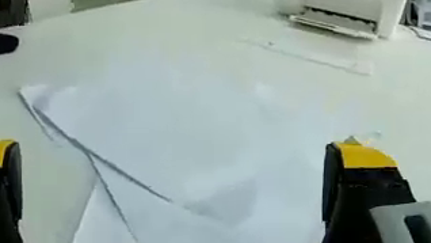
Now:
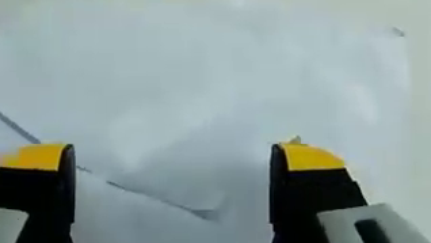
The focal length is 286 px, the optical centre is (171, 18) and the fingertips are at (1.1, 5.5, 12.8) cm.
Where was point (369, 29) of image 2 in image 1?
[376, 125]
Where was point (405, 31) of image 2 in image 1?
[407, 130]
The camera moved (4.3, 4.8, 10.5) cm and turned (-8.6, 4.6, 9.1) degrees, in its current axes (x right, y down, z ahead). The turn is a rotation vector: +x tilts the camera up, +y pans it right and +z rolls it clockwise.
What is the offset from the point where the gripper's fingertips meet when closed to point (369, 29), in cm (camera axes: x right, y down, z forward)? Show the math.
In image 1: (376, 125)
Lens distortion: too large to triangulate
Depth ≈ 22.2 cm
Right of the camera ≈ 18.6 cm
Down from the camera ≈ 1.0 cm
Offset = (right, down, depth) - fingertips = (18.6, 1.0, 22.2) - (1.1, 5.5, 12.8) = (17.5, -4.5, 9.4) cm
If I closed now, would that point be between the fingertips? no
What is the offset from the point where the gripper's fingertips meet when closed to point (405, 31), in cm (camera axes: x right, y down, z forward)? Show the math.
In image 1: (407, 130)
Lens distortion: too large to triangulate
Depth ≈ 20.8 cm
Right of the camera ≈ 22.7 cm
Down from the camera ≈ 1.3 cm
Offset = (right, down, depth) - fingertips = (22.7, 1.3, 20.8) - (1.1, 5.5, 12.8) = (21.6, -4.2, 8.0) cm
If I closed now, would that point be between the fingertips? no
